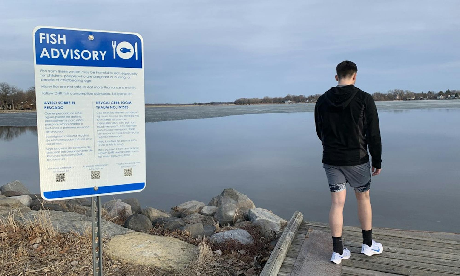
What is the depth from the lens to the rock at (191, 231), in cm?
525.0
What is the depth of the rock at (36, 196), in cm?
780.9
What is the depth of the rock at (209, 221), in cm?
678.1
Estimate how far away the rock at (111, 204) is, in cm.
708.2
